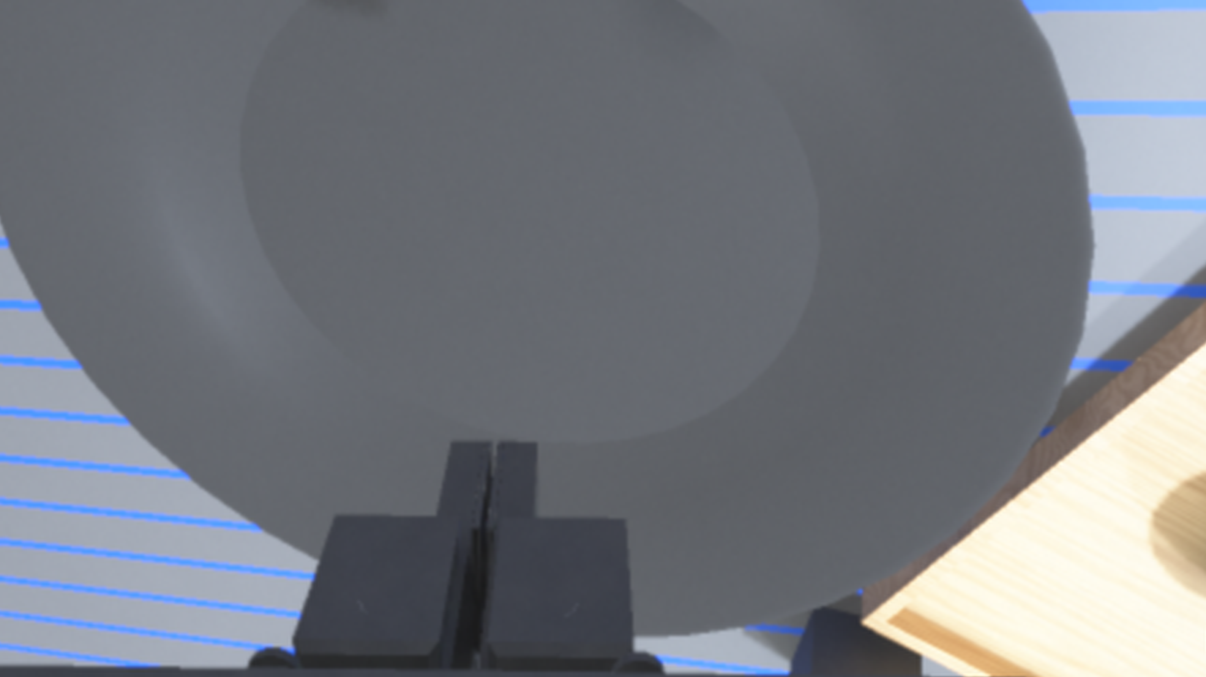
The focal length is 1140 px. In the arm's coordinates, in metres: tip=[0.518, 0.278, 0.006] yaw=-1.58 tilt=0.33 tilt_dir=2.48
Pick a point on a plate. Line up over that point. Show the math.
Plate: at (538, 154)
Spot straight below the gripper: (613, 178)
Error right in the picture ≈ -0.015 m
Error up in the picture ≈ 0.003 m
Picture right, in the arm's axes = (cos(yaw), sin(yaw)) = (cos(-1.58), sin(-1.58)) = (-0.009, -1.000)
Picture up, in the arm's axes = (-sin(yaw), cos(yaw)) = (1.000, -0.009)
Move = error right × picture right + error up × picture up = -0.015 × (-0.009, -1.000) + 0.003 × (1.000, -0.009) = (0.003, 0.015) m
Goal = tip + move = (0.518, 0.278) + (0.003, 0.015) = (0.521, 0.293) m
Length of the move = √(0.003² + 0.015²) = 0.015 m
Lined up already (within 0.02 m)? 0.015 < 0.02, so yes
